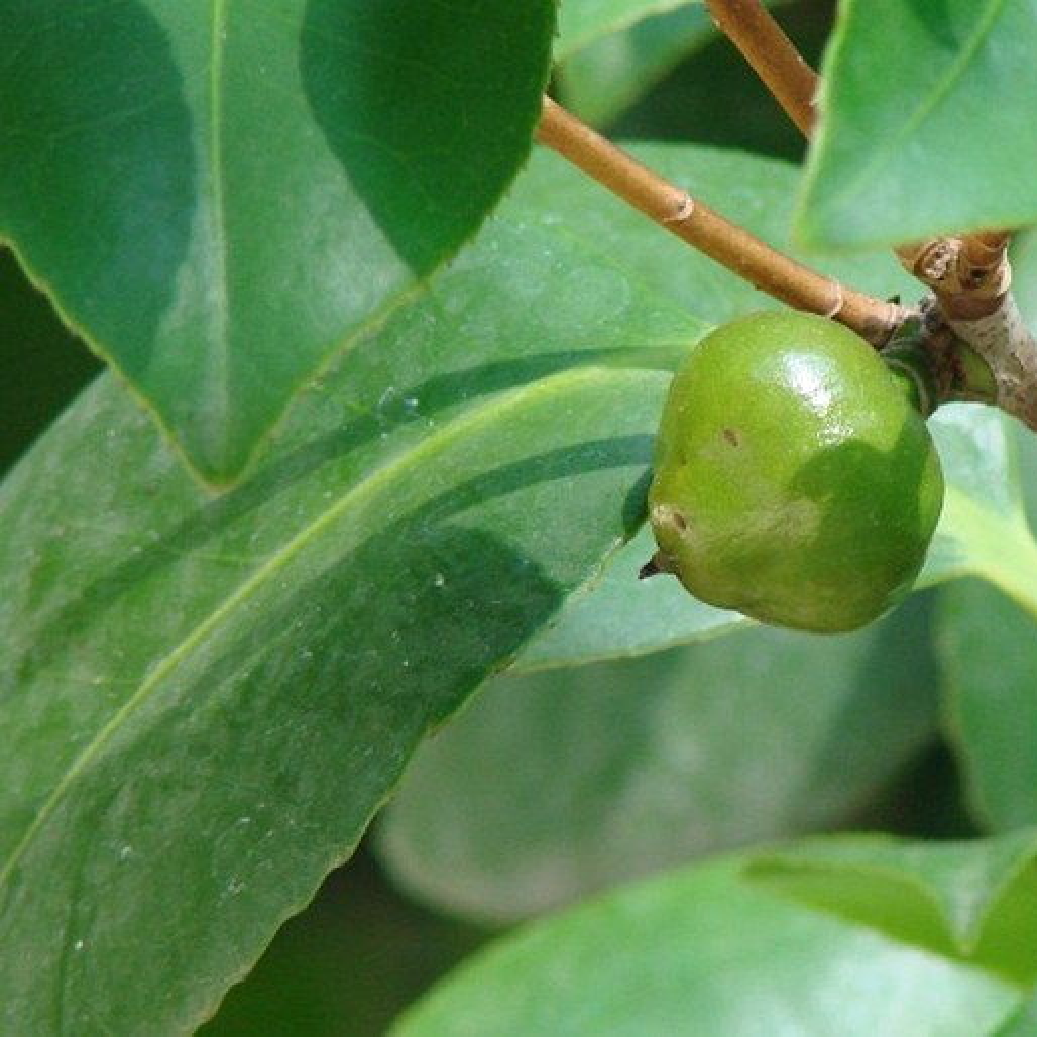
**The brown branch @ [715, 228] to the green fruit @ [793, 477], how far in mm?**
Approx. 26 mm.

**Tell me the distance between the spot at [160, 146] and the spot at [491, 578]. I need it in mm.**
Approx. 46 mm.

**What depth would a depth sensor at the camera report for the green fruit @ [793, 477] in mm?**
Approx. 241 mm.

